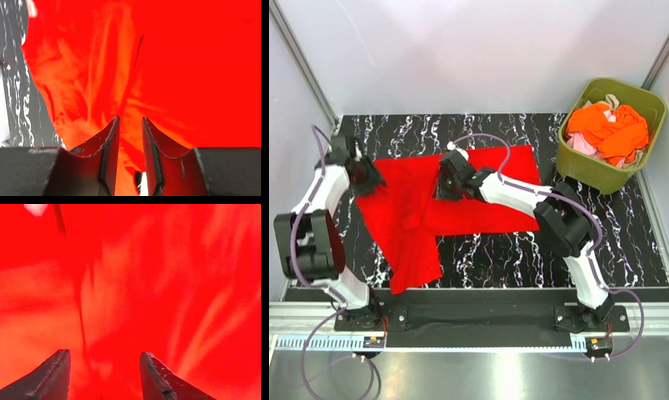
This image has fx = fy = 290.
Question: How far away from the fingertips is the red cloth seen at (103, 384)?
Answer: 0.131 metres

